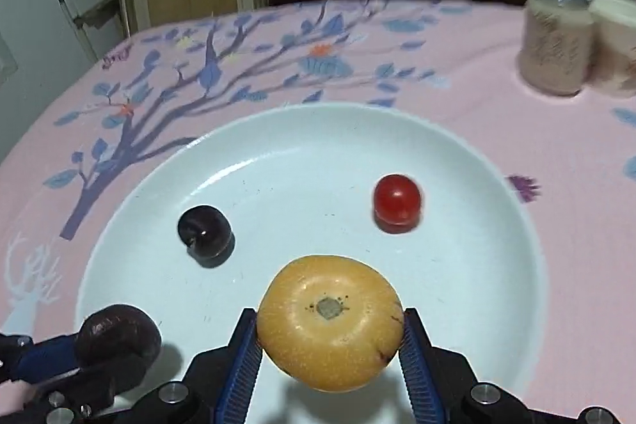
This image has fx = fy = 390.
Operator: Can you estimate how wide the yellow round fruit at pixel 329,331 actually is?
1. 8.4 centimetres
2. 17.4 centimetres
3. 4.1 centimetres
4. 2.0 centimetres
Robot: 3. 4.1 centimetres
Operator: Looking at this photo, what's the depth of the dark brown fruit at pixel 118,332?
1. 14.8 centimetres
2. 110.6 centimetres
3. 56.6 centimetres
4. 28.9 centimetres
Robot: 1. 14.8 centimetres
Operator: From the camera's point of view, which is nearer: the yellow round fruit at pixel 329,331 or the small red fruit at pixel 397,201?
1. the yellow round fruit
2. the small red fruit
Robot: 1. the yellow round fruit
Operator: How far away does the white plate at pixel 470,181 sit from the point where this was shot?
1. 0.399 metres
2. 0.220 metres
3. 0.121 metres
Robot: 2. 0.220 metres
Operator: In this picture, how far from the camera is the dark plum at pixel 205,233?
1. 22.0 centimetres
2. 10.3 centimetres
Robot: 1. 22.0 centimetres
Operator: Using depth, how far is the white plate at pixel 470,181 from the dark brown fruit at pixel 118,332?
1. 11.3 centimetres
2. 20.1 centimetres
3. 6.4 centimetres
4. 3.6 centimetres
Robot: 2. 20.1 centimetres
